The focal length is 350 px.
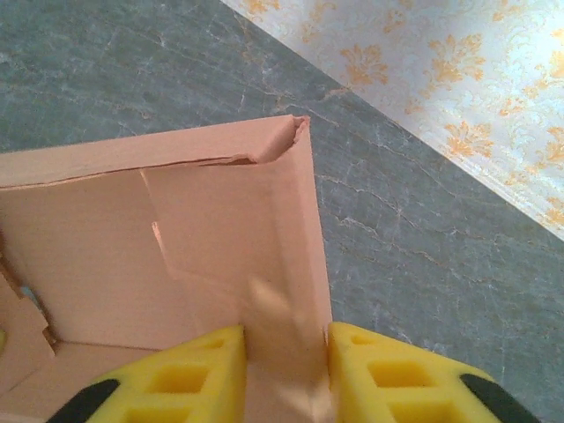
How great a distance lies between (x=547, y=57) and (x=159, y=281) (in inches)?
13.81

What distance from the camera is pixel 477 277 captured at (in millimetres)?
356

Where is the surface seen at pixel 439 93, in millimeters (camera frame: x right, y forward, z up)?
(161, 359, 120)

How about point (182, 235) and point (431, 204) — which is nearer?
point (182, 235)

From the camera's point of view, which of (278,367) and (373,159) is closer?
(278,367)

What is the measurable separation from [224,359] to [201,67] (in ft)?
1.129

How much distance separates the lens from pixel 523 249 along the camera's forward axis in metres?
0.391

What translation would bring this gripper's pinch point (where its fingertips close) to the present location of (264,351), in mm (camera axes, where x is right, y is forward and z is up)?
(-6, 3, -5)

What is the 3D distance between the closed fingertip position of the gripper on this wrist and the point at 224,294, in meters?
0.021

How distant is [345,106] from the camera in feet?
1.296

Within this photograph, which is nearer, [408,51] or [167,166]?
[167,166]

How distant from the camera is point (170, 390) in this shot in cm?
7.1

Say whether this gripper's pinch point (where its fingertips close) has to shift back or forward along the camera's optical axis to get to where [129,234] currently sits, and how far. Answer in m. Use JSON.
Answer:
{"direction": "forward", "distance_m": 0.025}

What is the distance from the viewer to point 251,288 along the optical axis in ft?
0.301

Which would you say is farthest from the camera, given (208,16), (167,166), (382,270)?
(208,16)

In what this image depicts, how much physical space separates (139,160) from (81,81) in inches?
10.92

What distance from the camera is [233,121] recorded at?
342 millimetres

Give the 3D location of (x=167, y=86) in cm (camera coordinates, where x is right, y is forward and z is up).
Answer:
(-11.5, 33.5, 11.9)

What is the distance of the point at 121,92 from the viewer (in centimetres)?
31.8

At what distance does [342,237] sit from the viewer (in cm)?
32.7

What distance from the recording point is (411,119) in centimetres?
39.8

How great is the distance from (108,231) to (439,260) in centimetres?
32.1

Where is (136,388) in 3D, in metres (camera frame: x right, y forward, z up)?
(-0.027, 0.061, -0.032)

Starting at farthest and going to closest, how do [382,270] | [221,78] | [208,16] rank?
[208,16]
[221,78]
[382,270]

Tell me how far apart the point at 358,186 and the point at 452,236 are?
11.7 centimetres

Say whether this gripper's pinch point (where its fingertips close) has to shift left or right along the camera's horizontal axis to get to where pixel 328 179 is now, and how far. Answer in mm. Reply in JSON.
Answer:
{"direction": "right", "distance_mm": 43}
